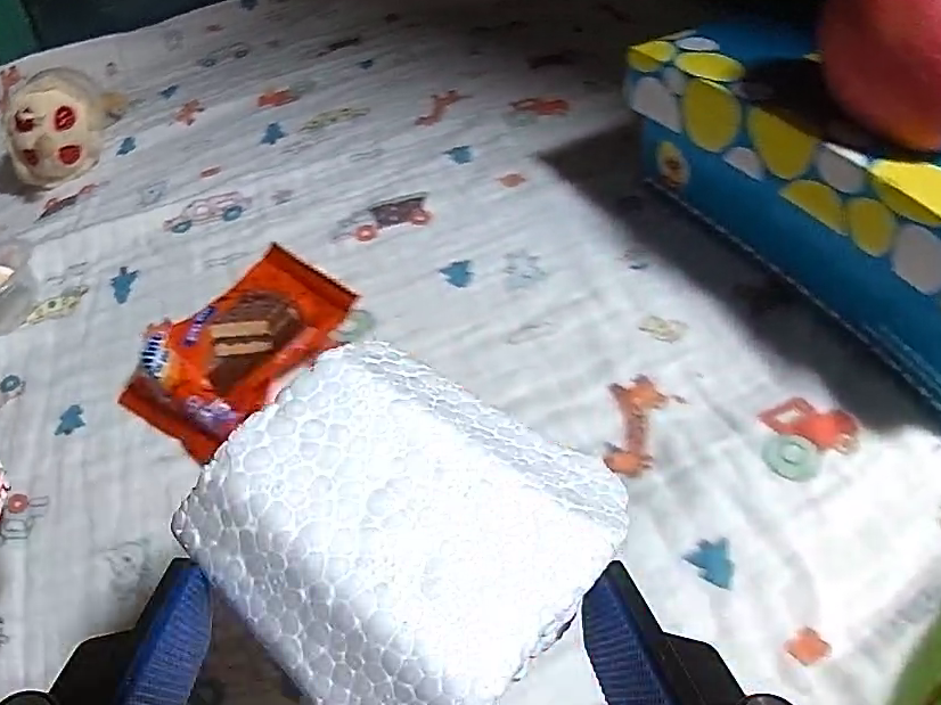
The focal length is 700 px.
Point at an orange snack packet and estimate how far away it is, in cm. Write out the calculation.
Position in the image: (238, 347)
Opposite edges: (147, 422), (316, 269)
Apparent size = sqrt((316 - 147)^2 + (422 - 269)^2) = 228 px
Actual size: about 10.4 cm
Distance = focal length * actual size / apparent size = 700 * 10.4 / 228 = 31.9 cm
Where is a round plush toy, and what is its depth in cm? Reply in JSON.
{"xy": [50, 131], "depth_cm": 44.0}
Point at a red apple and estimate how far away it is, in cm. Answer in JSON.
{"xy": [916, 46], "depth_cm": 17.2}
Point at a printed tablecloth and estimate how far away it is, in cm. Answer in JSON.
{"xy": [506, 296], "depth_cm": 31.9}
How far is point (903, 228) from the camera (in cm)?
19.9
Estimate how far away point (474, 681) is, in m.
0.091
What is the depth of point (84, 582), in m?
0.254
